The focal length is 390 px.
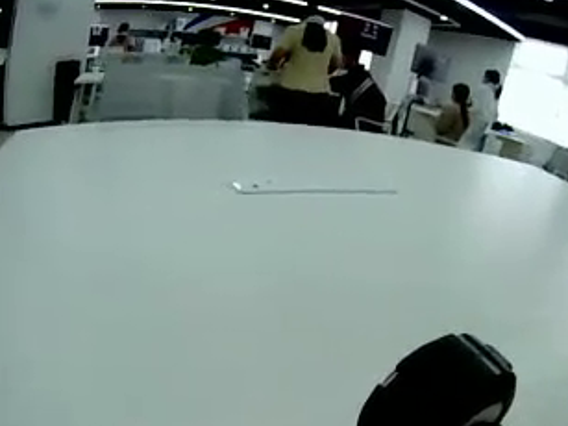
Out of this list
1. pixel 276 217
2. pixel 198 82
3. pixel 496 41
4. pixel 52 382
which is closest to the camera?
pixel 52 382

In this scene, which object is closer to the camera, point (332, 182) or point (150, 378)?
point (150, 378)

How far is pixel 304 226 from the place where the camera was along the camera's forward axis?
49.2 cm

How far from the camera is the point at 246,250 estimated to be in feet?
1.36

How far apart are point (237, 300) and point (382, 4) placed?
7894 millimetres

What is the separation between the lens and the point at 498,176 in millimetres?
1117

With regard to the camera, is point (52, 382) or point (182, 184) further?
point (182, 184)

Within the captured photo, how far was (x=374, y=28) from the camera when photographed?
458.0 centimetres

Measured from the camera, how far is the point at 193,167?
66.8cm

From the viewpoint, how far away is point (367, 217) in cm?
55.3

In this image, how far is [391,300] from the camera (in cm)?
35.5

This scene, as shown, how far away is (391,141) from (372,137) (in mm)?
69

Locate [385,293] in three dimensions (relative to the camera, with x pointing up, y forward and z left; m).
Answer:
(-0.078, 0.368, -0.098)

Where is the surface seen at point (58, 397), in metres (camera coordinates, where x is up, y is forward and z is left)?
(-0.106, 0.203, 0.153)

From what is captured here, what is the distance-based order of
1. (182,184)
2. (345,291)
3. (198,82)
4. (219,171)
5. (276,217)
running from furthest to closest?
(198,82)
(219,171)
(182,184)
(276,217)
(345,291)

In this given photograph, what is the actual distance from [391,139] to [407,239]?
2.806 ft

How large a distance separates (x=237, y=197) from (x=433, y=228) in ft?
0.96

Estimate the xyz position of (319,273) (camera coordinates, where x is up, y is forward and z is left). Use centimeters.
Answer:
(-6.0, 38.9, -3.5)

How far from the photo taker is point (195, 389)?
23.0cm

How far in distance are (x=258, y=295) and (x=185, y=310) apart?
66 millimetres

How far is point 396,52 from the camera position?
6.49 m

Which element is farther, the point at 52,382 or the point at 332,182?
the point at 332,182

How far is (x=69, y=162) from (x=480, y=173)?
1088mm
